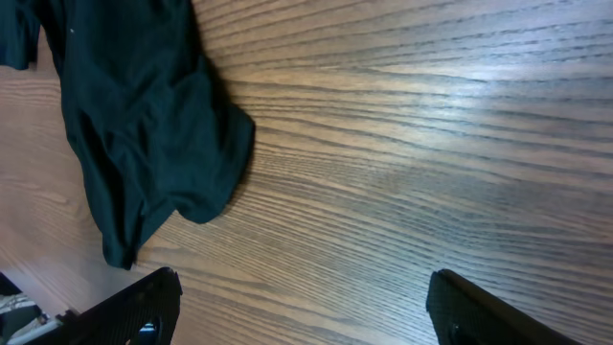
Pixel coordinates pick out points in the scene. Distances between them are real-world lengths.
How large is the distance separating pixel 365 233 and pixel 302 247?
0.170 ft

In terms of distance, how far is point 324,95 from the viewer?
19.3cm

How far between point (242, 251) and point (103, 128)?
191 mm

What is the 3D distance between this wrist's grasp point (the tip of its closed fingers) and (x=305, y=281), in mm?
140

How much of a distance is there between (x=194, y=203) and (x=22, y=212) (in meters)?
0.517

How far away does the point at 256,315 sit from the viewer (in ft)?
0.863

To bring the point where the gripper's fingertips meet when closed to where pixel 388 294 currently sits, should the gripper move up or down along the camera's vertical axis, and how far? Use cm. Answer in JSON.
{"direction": "down", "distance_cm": 4.2}

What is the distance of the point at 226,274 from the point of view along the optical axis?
0.275 metres

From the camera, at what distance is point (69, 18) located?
0.333 metres

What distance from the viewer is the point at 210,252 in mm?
282

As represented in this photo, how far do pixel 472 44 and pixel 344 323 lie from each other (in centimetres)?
18.7

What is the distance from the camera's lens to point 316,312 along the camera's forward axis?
0.744 feet

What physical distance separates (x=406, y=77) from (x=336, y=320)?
0.549 feet

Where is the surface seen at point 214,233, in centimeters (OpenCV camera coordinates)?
(-7.9, 5.5, 27.3)

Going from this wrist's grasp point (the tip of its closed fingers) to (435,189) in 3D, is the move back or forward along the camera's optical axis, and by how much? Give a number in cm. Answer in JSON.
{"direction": "forward", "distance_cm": 7.2}

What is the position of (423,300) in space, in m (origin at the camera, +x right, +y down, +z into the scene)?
(0.070, 0.076, 0.181)

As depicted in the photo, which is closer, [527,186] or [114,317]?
[114,317]

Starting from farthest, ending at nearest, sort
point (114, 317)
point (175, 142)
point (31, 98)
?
point (31, 98) → point (175, 142) → point (114, 317)

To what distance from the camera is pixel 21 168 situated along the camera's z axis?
1.705 feet

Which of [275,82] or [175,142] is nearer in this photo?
[275,82]

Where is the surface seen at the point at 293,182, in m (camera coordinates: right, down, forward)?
(-0.007, 0.008, 0.217)

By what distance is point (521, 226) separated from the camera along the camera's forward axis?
149mm

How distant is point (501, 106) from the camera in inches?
5.69

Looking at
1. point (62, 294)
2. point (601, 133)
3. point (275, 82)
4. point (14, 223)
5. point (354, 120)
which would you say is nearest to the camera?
point (601, 133)

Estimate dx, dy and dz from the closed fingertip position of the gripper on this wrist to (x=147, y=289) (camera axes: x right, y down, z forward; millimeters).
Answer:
(-38, -5, -18)

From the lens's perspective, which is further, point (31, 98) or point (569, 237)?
point (31, 98)

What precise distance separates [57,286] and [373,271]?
1.919 ft
